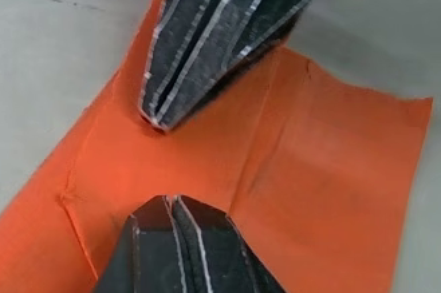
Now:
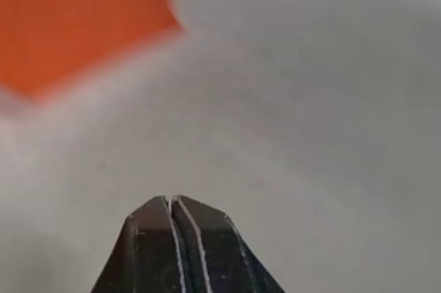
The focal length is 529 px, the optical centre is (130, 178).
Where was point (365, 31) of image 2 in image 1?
out of view
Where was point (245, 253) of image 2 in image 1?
on the gripper
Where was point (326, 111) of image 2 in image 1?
[401, 64]
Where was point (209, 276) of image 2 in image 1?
on the gripper
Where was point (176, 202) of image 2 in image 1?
on the gripper
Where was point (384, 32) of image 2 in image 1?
out of view
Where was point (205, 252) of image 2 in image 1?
on the gripper
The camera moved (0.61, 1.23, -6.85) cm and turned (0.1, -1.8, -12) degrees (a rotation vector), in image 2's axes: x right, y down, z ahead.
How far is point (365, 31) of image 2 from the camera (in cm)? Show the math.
Match in image 1: out of view, so can't triangulate
Depth by eye ≈ 25.3 cm
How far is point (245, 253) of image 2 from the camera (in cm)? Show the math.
Match in image 1: it moves with the camera, so can't triangulate
Depth by eye ≈ 7.4 cm
